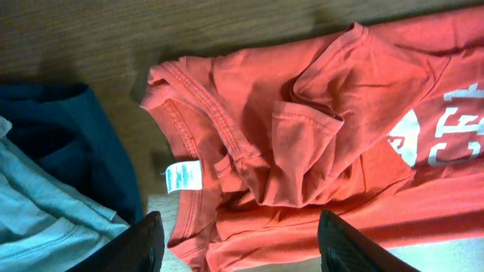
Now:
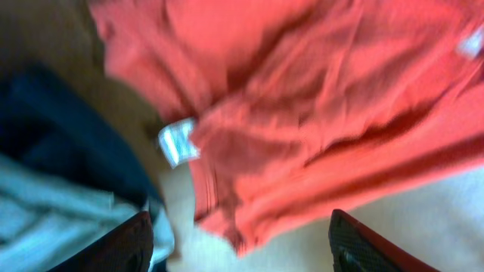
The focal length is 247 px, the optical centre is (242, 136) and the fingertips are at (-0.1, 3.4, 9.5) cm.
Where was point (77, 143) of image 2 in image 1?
[96, 159]
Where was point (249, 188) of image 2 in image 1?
[228, 227]
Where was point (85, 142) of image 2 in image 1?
[103, 160]
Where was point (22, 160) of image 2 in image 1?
[40, 163]
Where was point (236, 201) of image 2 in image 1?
[212, 235]
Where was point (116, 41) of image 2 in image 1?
[160, 88]
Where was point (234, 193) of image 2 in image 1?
[213, 228]
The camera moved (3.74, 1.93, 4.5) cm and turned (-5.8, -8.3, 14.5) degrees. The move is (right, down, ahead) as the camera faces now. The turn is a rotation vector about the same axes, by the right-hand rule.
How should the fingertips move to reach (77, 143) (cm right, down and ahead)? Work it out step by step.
Match in image 1: (96, 159)
Lens distortion: small
Corrected for the turn = (96, 159) rotated by (5.8, 8.3, -14.5) degrees = (148, 162)
Parallax in x = 148 - 77 = 71 px
Pixels from centre = 148 - 242 = -94 px
Depth = (focal length * move right - pixels from centre * move ahead) / parallax = (247 * 3.74 - (-94) * 4.5) / 71 = (923.78 - (-423)) / 71 = 1346.78 / 71 = 19.0 cm
Right of the camera: about -12.9 cm
Down from the camera: about 0.6 cm
Offset = (right, down, depth) - fingertips = (-12.9, 0.6, 19.0) - (-0.1, 3.4, 9.5) = (-12.8, -2.8, 9.5) cm
Between the fingers? no
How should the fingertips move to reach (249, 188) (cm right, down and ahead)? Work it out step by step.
Match in image 1: (228, 227)
Lens distortion: small
Corrected for the turn = (228, 227) rotated by (5.8, 8.3, -14.5) degrees = (283, 197)
Parallax in x = 283 - 249 = 34 px
Pixels from centre = 283 - 242 = 41 px
Depth = (focal length * move right - pixels from centre * move ahead) / parallax = (247 * 3.74 - 41 * 4.5) / 34 = (923.78 - 184.5) / 34 = 739.28 / 34 = 21.7 cm
Right of the camera = (x - centre x) * depth / focal length = (249 - 242) * 21.7 / 247 = 0.6 cm
Down from the camera = (y - centre y) * depth / focal length = (188 - 136) * 21.7 / 247 = 4.6 cm
Offset = (right, down, depth) - fingertips = (0.6, 4.6, 21.7) - (-0.1, 3.4, 9.5) = (0.7, 1.2, 12.2) cm
Between the fingers? no
